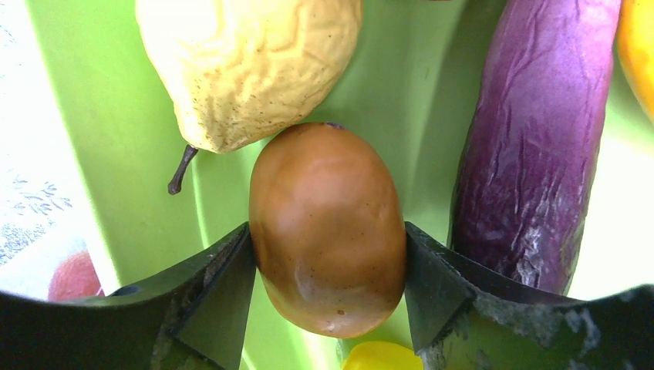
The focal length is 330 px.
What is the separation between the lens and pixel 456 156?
5.60 inches

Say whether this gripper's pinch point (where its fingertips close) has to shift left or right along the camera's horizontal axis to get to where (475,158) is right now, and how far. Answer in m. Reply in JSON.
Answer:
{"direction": "right", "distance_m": 0.050}

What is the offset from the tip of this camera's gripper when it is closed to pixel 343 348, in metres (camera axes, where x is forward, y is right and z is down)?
(0.034, 0.008, 0.070)

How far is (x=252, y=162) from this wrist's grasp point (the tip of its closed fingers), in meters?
0.049

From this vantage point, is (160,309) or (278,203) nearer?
(160,309)

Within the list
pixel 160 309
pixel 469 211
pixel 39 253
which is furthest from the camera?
pixel 39 253

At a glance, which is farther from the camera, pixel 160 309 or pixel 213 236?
pixel 213 236

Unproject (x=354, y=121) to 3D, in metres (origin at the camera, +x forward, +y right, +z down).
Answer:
(0.151, 0.011, -0.031)

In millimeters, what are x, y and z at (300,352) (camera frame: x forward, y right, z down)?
(187, -17, 92)

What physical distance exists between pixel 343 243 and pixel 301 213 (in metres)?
0.017

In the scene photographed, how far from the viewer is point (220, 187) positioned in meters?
0.149

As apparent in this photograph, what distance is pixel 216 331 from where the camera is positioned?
9.3cm

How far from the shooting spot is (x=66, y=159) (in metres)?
0.102

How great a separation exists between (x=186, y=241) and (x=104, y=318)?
3.47 inches

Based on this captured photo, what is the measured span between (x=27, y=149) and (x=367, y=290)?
9.86 inches

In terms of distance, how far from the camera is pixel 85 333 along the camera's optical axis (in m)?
0.048

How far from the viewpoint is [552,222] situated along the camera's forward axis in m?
0.101

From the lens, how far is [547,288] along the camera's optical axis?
0.107 m

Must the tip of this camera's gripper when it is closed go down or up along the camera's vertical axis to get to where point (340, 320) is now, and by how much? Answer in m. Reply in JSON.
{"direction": "down", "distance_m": 0.028}

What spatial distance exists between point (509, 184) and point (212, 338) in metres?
0.099

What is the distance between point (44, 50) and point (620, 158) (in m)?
0.197

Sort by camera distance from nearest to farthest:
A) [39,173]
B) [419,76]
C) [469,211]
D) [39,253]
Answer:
[469,211] → [419,76] → [39,173] → [39,253]

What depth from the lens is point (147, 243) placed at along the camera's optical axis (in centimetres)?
11.8

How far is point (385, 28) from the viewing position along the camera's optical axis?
5.43 inches

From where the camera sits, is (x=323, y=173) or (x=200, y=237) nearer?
(x=323, y=173)

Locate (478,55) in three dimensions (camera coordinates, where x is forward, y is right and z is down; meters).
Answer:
(0.130, 0.058, -0.052)

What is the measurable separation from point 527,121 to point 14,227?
335mm
